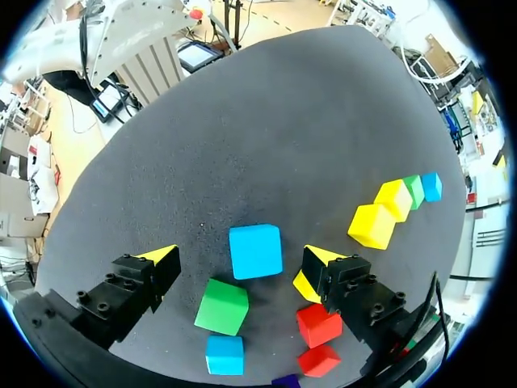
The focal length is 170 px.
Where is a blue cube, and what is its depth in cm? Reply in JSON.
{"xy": [255, 250], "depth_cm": 9.3}
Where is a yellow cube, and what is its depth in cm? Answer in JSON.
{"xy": [304, 285], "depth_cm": 10.4}
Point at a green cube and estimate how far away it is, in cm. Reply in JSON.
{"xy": [221, 306], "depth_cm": 8.6}
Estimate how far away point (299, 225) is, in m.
0.13
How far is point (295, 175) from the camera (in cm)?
13.4
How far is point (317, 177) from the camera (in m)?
0.14
